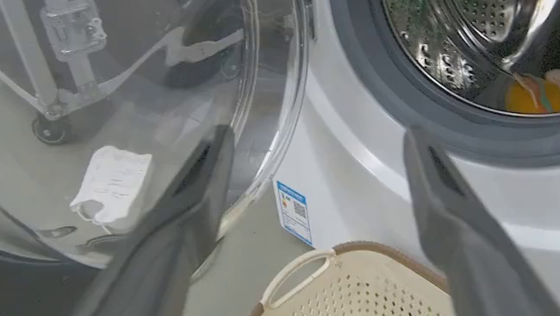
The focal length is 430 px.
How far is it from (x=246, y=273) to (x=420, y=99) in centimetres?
44.5

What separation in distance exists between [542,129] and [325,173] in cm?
29.5

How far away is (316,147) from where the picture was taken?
23.35 inches

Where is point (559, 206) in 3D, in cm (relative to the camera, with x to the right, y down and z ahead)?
(26.0, 4.6, 37.9)

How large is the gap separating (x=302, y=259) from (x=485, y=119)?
275mm

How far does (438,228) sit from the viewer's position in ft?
0.279

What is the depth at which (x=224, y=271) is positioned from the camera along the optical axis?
30.28 inches

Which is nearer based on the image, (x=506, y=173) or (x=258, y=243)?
(x=506, y=173)

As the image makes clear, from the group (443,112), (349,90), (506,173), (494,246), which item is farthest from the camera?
(349,90)

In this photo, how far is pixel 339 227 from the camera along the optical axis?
0.648 metres

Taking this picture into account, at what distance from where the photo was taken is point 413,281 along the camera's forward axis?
543mm

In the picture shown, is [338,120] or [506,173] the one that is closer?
[506,173]

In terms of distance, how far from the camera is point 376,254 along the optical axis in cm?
56.4

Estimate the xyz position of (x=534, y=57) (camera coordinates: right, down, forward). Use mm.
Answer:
(442, -173, 688)

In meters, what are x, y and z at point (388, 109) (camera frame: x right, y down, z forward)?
(0.127, -0.057, 0.487)

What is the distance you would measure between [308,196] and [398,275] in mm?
181

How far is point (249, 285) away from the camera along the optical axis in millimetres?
739

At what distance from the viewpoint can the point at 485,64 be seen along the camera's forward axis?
2.389 feet

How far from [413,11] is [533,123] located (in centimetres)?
38.7

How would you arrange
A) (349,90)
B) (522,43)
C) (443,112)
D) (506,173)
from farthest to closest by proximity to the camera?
1. (522,43)
2. (349,90)
3. (443,112)
4. (506,173)

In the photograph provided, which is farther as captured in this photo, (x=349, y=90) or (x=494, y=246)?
(x=349, y=90)

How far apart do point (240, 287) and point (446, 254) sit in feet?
2.267

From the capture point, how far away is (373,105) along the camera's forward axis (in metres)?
0.500
